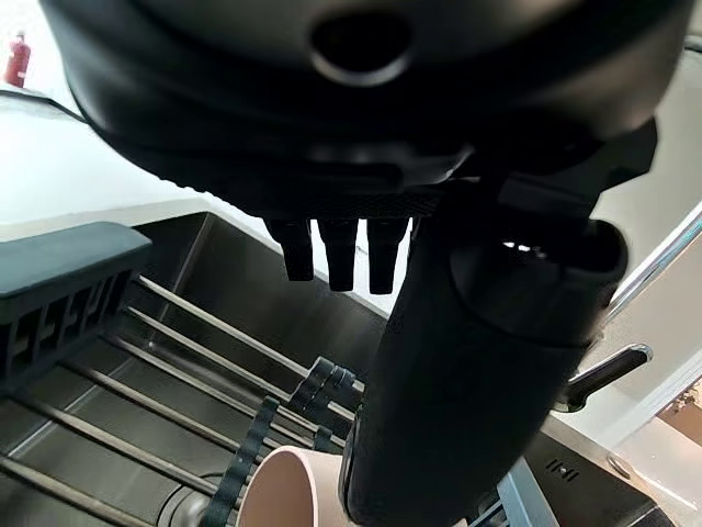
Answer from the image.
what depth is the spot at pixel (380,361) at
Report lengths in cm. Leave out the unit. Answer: 9.5
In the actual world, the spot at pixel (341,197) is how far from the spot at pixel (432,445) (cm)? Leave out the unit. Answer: 6.7
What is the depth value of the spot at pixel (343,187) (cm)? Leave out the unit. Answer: 6.7
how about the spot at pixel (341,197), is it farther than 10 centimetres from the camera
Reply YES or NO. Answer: NO.
